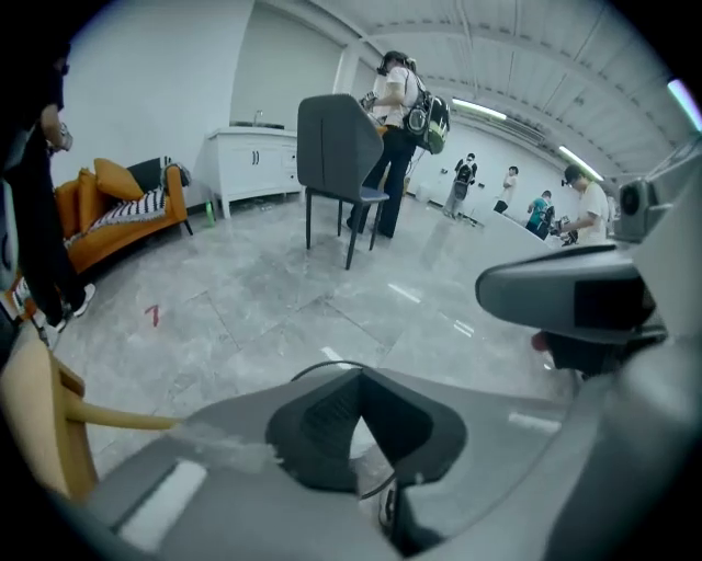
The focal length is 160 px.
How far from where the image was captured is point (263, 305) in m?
0.659

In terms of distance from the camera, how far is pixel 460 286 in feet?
3.604

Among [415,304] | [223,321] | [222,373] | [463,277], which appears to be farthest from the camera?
[463,277]

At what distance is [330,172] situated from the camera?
0.634 meters

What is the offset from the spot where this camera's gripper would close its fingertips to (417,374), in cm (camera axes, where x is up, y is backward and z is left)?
(-28.2, -45.3, -21.9)

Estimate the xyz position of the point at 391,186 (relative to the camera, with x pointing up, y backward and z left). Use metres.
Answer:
(0.814, -1.227, -0.278)

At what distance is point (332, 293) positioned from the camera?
803 millimetres

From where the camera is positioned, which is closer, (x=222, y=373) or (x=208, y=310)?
(x=222, y=373)

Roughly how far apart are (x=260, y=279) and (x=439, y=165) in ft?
16.673

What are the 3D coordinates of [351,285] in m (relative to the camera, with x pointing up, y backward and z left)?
(0.001, -0.874, 0.030)

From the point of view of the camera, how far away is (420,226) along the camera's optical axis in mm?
2044

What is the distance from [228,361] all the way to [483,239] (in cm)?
177.5

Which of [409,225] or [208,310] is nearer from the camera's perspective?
[208,310]

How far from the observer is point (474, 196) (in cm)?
351.5

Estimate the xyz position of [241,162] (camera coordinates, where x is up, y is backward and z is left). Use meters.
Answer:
(1.069, -1.066, 0.998)

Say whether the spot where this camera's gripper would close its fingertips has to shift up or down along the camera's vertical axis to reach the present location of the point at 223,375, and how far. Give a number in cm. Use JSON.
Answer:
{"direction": "down", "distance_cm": 23.8}

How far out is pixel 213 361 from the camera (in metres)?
0.433

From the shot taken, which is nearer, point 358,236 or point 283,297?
point 283,297

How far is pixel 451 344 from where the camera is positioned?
2.278ft

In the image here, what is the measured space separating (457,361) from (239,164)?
2053 mm

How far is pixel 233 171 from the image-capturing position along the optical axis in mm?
1055

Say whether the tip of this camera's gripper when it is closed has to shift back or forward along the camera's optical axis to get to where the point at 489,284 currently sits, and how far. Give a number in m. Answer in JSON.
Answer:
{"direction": "back", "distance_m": 0.035}

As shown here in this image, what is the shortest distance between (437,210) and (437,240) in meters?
2.283

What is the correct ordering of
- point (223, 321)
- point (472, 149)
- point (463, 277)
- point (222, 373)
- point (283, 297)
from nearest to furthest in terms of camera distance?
point (222, 373), point (223, 321), point (283, 297), point (463, 277), point (472, 149)

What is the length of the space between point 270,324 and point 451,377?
2.467ft

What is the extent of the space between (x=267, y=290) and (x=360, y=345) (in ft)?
1.619

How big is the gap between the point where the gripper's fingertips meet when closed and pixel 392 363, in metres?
0.544
